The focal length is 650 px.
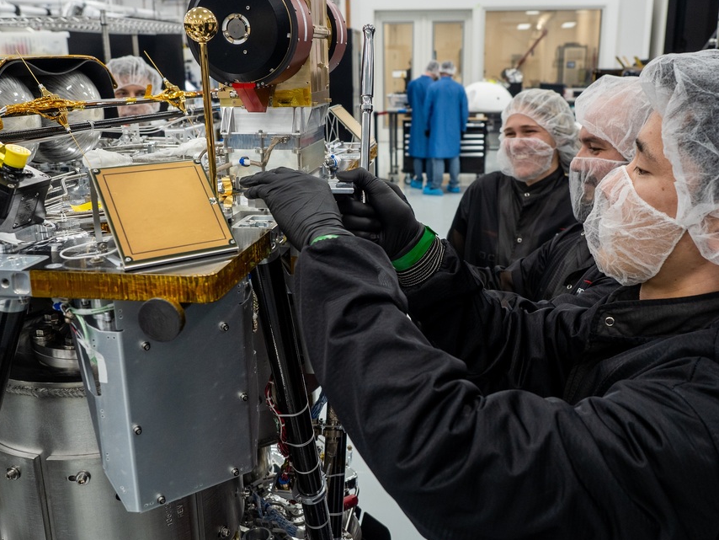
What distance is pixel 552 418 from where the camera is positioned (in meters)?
0.69

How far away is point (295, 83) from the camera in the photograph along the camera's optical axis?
1.16 m

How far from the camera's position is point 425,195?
646 centimetres

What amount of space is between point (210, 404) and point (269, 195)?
31 cm

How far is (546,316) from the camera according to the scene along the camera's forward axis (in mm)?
1172

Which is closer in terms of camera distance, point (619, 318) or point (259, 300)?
point (619, 318)

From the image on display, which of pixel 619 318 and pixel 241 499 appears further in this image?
pixel 241 499

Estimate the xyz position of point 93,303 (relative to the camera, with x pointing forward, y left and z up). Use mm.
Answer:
(814, 328, -41)

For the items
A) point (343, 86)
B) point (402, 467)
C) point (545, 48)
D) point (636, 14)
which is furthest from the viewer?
point (545, 48)

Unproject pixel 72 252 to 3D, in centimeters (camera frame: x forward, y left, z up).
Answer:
(83, 36, 2)

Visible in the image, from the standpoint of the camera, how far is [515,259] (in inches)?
87.4

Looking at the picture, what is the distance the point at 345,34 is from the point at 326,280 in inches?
38.2

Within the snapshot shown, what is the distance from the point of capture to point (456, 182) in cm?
679

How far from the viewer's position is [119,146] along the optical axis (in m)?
1.56

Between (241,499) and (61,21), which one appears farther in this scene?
(61,21)

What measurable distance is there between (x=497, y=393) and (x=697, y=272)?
0.34m

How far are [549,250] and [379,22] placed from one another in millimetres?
8145

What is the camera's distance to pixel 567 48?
919 centimetres

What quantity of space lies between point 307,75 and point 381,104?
9.30 metres

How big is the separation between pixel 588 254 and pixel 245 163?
884 millimetres

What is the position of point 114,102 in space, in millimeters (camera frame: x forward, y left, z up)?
(1143, 429, 294)

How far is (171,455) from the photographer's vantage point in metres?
0.89

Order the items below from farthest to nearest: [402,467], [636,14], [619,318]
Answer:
1. [636,14]
2. [619,318]
3. [402,467]
